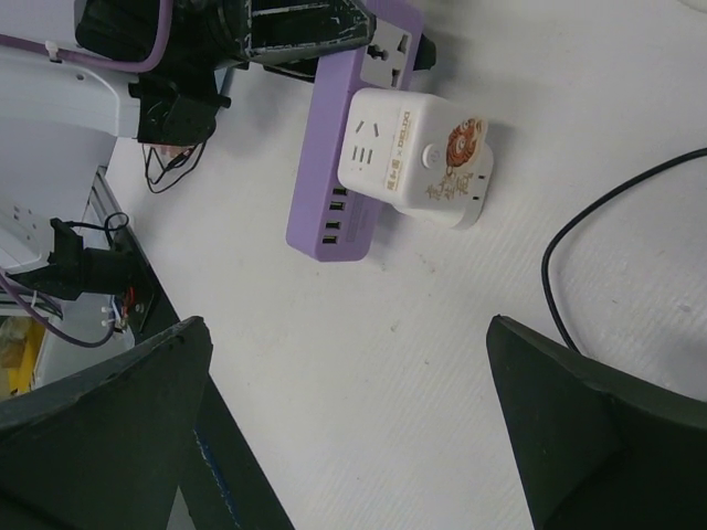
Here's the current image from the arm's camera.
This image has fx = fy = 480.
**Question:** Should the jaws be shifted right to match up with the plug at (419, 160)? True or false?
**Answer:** True

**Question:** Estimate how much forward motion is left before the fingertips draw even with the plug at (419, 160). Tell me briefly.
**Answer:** Close to 10.2 centimeters.

